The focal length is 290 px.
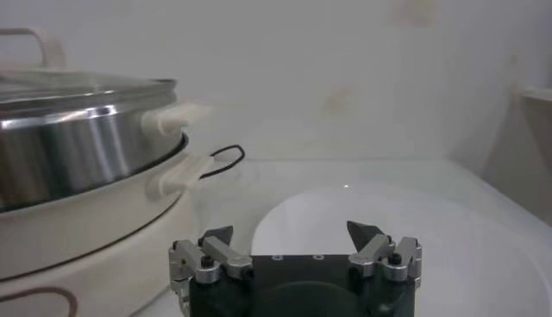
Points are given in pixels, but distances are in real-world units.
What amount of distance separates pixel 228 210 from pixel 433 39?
1.790ft

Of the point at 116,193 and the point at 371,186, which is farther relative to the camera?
the point at 371,186

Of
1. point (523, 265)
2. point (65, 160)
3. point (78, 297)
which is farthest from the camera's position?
point (523, 265)

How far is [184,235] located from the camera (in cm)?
33.1

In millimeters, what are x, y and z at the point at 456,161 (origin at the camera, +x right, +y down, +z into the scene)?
(429, -5, 679)

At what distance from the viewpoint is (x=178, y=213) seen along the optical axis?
0.317 m

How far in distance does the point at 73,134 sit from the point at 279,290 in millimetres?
191

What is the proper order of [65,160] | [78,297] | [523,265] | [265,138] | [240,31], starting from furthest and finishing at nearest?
[265,138] > [240,31] > [523,265] > [78,297] > [65,160]

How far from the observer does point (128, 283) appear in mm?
264

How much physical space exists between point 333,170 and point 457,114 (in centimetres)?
31.4

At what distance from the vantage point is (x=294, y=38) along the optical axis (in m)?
0.606

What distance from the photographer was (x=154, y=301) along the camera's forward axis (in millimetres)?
310

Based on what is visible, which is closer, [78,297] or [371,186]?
[78,297]

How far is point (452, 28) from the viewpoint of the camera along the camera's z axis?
1.911ft

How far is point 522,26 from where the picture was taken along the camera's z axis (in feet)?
1.887

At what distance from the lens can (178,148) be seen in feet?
1.043

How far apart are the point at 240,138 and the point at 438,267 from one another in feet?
1.616

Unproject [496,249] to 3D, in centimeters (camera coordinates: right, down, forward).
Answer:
(26.1, 10.2, 33.6)

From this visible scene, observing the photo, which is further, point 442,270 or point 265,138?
point 265,138

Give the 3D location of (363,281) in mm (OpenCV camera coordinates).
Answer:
(43, 59, 142)

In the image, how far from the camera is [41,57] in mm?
658

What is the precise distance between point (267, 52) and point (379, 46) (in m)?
0.240

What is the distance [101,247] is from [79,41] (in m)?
0.607
